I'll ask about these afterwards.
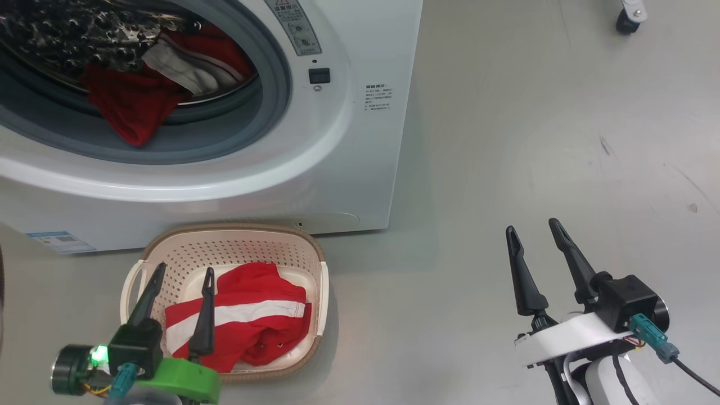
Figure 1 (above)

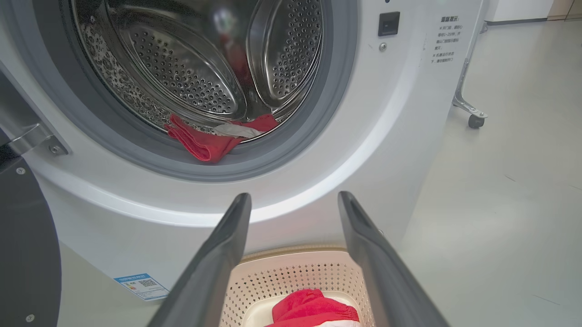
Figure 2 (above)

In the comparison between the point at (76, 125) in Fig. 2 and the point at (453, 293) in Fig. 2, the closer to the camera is the point at (76, 125) in Fig. 2.
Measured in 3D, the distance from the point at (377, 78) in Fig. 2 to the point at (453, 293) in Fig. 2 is 528 millimeters.
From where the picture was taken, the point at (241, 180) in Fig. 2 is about 346 millimeters away.
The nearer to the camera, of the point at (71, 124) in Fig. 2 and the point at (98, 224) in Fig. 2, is the point at (71, 124) in Fig. 2.
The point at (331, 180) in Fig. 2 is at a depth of 354 millimeters.
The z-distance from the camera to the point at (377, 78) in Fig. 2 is 268 millimeters.
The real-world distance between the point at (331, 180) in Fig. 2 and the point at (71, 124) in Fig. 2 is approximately 351 millimeters.
